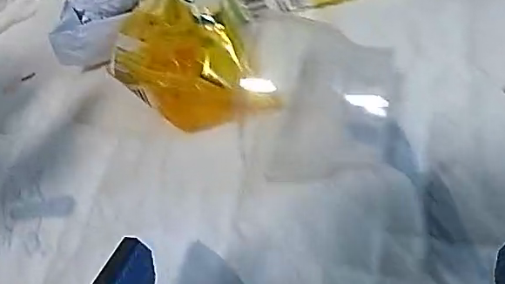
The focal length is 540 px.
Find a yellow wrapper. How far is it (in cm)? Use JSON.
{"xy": [179, 49], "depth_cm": 23.3}
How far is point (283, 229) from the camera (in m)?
0.201
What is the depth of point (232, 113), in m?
0.244
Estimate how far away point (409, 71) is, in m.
0.233
